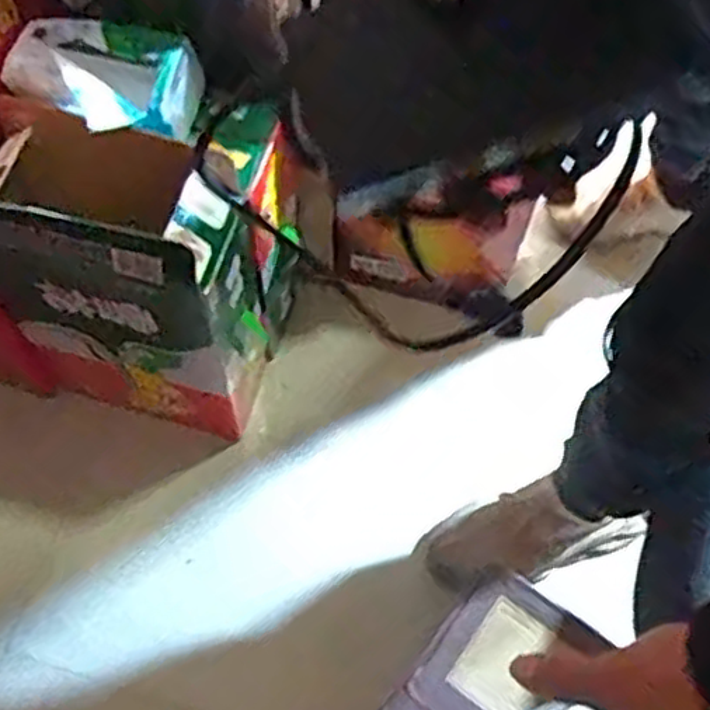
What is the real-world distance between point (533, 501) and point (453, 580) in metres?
0.140

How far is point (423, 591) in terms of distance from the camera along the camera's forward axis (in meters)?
1.121

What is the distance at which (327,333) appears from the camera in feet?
4.040

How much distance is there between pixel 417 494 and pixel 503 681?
0.397 metres

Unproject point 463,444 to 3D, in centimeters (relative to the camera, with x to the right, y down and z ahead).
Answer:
(14.6, 12.0, 118.1)

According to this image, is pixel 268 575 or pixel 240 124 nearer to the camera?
pixel 240 124

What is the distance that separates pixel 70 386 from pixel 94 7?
0.483 metres

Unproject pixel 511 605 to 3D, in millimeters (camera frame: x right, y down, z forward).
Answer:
(146, 234, 817)

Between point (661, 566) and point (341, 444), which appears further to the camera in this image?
point (341, 444)

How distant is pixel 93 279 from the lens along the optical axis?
859mm

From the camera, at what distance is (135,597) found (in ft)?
3.574

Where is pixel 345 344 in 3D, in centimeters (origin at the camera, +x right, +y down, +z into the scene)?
(-1.3, -1.5, 123.2)

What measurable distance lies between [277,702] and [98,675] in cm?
22.0

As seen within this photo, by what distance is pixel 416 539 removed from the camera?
1.140 metres

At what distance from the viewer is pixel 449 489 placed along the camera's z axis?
1.161 meters

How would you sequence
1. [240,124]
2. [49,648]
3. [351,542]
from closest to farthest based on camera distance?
[240,124]
[49,648]
[351,542]

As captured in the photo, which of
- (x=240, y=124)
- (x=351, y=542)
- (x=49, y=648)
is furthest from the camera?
(x=351, y=542)

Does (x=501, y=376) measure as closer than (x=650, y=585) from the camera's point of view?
No

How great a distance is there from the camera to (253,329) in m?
1.049

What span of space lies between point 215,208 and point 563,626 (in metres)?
0.522

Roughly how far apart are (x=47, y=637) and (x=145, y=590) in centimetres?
12.8

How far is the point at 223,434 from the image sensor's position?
1.192 m

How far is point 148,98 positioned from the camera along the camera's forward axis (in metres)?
0.834
